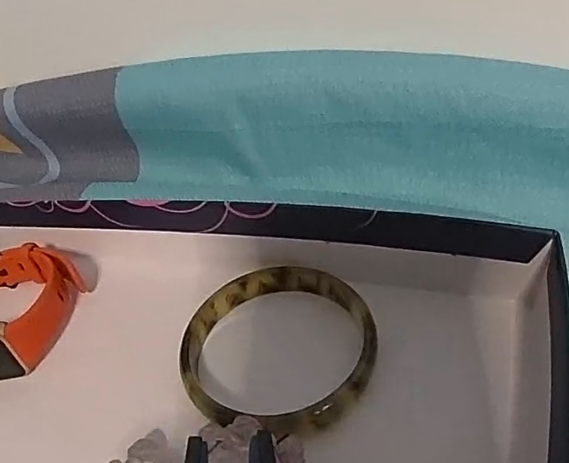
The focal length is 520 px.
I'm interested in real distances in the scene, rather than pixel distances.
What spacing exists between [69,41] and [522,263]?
25.7 cm

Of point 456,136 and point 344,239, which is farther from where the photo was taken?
point 456,136

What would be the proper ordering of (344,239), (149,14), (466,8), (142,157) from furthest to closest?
(142,157)
(149,14)
(466,8)
(344,239)

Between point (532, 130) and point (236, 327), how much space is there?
0.14 metres

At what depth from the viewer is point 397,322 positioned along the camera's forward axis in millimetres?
162

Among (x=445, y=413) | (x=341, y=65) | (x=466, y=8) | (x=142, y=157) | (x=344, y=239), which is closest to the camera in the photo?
(x=445, y=413)

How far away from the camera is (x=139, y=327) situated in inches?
7.08

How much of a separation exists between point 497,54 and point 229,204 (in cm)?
13.3

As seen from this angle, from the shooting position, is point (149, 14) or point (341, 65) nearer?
point (341, 65)

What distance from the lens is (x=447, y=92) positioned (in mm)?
207

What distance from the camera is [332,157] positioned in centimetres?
23.9

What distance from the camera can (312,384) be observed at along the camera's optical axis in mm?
151

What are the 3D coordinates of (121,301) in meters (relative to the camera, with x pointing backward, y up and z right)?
(-0.190, -0.026, -0.062)

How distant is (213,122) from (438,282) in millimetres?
138

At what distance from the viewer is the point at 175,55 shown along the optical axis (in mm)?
257

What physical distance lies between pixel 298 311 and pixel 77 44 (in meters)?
0.20

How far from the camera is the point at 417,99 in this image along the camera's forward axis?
0.696 ft

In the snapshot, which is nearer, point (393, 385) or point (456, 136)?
point (393, 385)

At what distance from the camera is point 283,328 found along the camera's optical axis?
6.63 inches

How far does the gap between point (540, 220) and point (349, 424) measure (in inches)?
5.22

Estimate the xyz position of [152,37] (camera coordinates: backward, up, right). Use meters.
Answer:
(-0.254, 0.104, -0.065)

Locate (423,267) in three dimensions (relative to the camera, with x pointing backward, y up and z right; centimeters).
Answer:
(-16.5, -1.1, 4.5)

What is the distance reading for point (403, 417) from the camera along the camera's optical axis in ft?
0.46
